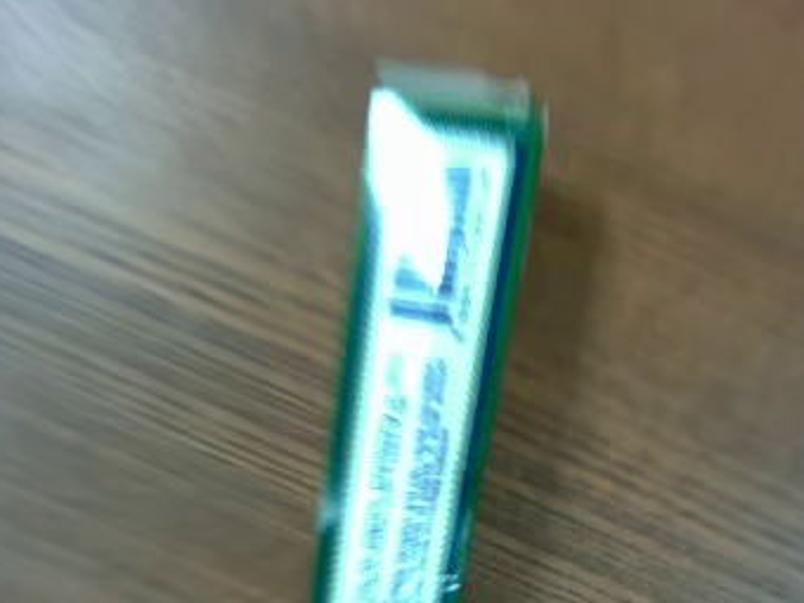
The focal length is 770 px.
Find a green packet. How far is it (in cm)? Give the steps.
Position in the image: (455, 119)
Edges: (339, 401), (492, 420)
Apparent size = sqrt((492 - 339)^2 + (420 - 401)^2) = 154 px
Real size ≈ 2.2 cm
Depth = focal length * real size / apparent size = 770 * 2.2 / 154 = 11.0 cm
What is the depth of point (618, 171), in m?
0.139
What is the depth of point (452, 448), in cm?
11.1
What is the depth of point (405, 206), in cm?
10.7
